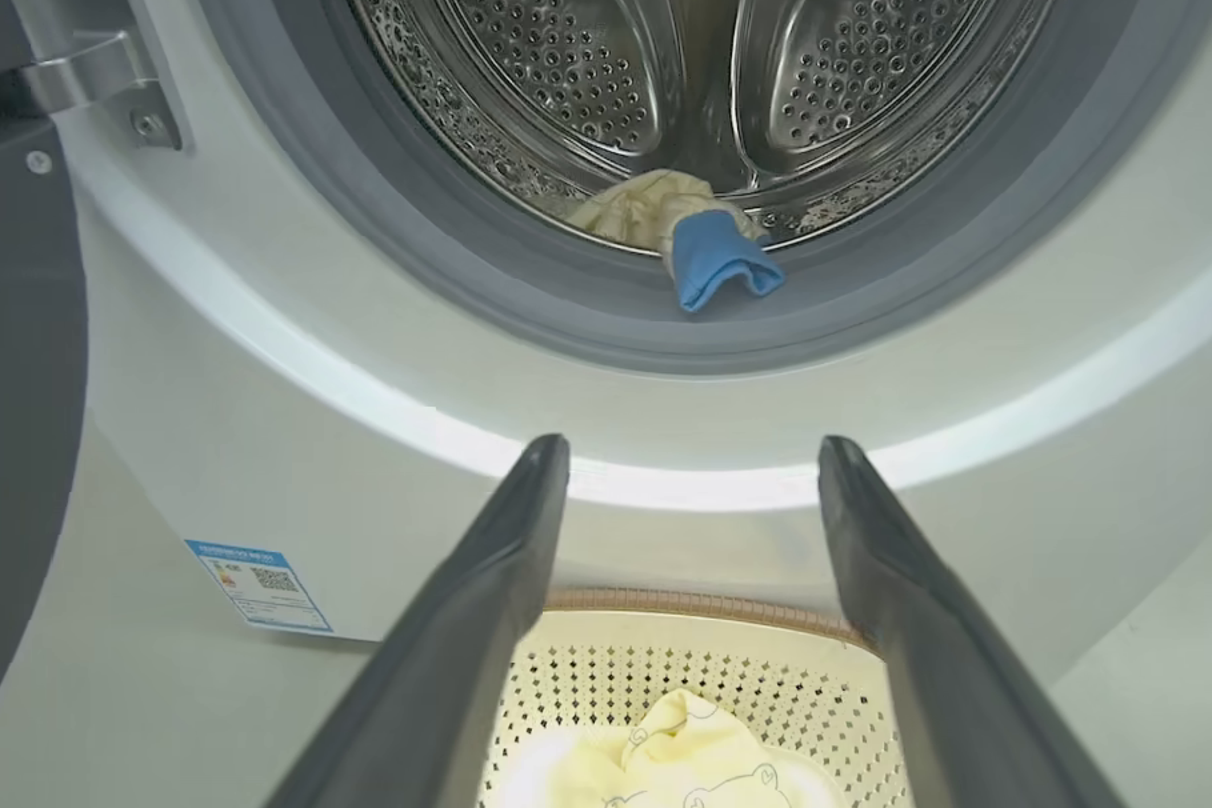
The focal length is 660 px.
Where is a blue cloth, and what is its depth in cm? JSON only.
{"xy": [719, 256], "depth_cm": 29.7}
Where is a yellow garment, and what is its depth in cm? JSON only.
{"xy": [666, 786], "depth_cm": 40.2}
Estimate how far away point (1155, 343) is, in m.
0.258
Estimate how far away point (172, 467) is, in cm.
34.7
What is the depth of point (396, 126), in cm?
25.9
